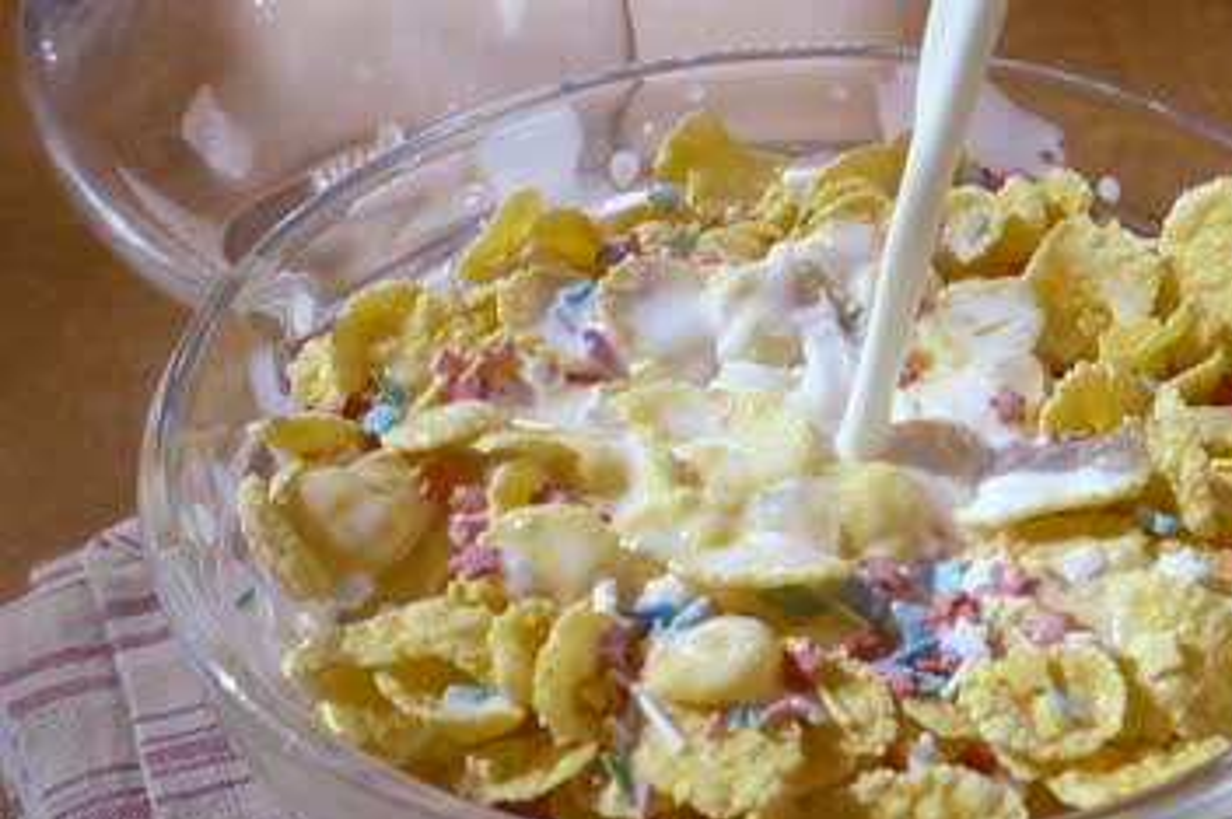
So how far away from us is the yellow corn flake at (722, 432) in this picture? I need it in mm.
412 mm.
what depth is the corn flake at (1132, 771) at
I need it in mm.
367 mm.
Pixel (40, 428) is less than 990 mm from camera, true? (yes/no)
Yes.
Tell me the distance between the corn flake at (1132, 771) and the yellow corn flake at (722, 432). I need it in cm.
7.7 cm.
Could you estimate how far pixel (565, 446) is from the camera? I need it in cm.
40.7 cm.
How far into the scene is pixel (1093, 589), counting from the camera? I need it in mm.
389 mm.
